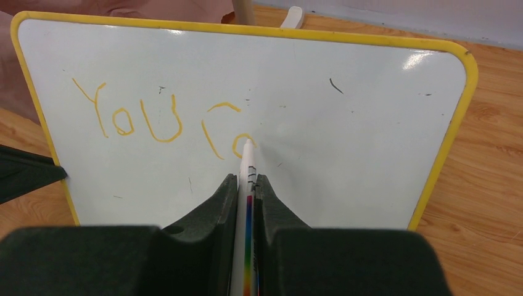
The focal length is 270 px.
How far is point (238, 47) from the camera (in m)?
0.181
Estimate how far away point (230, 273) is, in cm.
10.2
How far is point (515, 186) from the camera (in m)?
0.337
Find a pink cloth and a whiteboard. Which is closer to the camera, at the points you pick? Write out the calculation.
Pink cloth: at (175, 12), depth ~ 54.0 cm
Whiteboard: at (342, 104), depth ~ 17.8 cm
Compare the depths: 17.8 < 54.0
Closer to the camera: whiteboard
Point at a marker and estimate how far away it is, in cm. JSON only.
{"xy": [244, 283], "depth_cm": 9.8}
